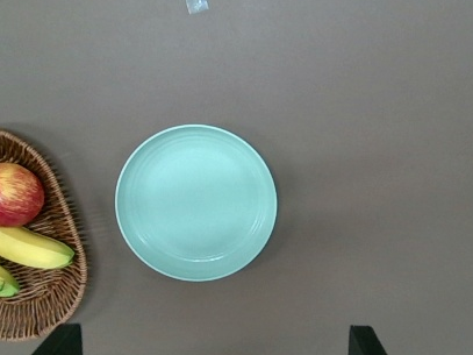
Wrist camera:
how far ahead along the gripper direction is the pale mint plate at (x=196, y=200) About 40.7 cm.
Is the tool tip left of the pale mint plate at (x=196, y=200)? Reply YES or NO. NO.
